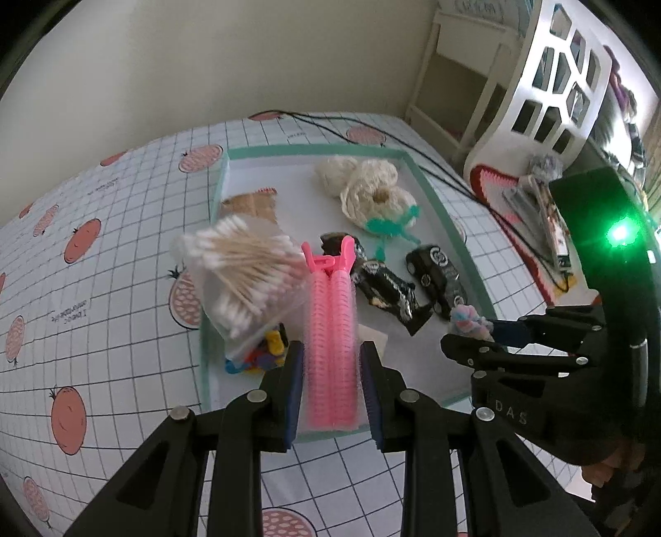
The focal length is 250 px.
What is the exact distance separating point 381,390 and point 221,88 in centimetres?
50.2

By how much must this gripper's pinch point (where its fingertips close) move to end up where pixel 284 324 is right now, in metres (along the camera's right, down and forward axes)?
(-0.027, -0.010, 0.022)

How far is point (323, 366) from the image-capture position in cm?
11.5

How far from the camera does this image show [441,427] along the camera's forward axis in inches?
2.38

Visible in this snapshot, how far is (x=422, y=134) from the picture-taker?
1.453 ft

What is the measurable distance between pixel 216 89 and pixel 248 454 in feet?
1.668

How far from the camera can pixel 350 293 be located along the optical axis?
135 millimetres

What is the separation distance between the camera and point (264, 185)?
0.820 feet

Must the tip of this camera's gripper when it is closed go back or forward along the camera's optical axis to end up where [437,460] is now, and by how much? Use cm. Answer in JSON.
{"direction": "back", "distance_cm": 8.2}

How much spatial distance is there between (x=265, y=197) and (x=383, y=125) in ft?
0.956

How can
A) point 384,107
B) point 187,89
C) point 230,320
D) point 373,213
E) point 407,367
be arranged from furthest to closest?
1. point 384,107
2. point 187,89
3. point 373,213
4. point 407,367
5. point 230,320

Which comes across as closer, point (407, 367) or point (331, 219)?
point (407, 367)

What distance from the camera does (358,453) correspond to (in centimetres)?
14.9

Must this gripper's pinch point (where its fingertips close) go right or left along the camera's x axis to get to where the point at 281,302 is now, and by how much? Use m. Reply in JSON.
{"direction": "left", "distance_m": 0.027}

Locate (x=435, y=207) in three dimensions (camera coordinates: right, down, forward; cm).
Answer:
(11.7, -8.4, 25.4)

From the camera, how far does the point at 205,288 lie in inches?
5.27

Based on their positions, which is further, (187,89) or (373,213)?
(187,89)

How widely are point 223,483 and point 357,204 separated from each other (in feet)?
0.758

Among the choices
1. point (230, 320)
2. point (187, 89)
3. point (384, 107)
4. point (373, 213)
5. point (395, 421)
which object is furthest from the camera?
point (384, 107)

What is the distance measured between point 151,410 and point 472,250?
349mm

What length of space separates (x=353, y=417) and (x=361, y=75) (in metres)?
0.534

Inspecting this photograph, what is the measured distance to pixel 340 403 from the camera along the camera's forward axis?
107mm

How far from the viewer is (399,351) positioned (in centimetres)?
18.6

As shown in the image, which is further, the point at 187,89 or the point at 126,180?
the point at 187,89

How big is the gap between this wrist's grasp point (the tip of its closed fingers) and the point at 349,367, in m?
0.018

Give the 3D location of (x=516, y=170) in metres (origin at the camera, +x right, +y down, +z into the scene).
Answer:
(0.351, -0.214, 0.348)

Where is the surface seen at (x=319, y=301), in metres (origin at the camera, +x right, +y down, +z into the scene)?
(-0.005, 0.009, 0.131)
